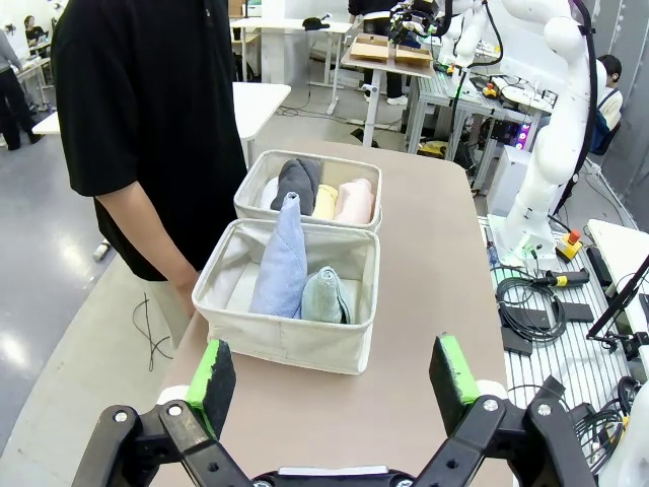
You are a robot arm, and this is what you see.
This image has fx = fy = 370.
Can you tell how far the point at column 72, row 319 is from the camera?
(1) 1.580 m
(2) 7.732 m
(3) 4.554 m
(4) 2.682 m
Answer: (1)
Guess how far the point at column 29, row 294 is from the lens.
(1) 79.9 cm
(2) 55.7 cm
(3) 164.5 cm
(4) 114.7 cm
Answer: (3)
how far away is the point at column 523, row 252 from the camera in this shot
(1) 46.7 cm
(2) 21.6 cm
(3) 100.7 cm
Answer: (3)
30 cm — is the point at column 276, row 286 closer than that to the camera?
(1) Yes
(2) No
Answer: (2)
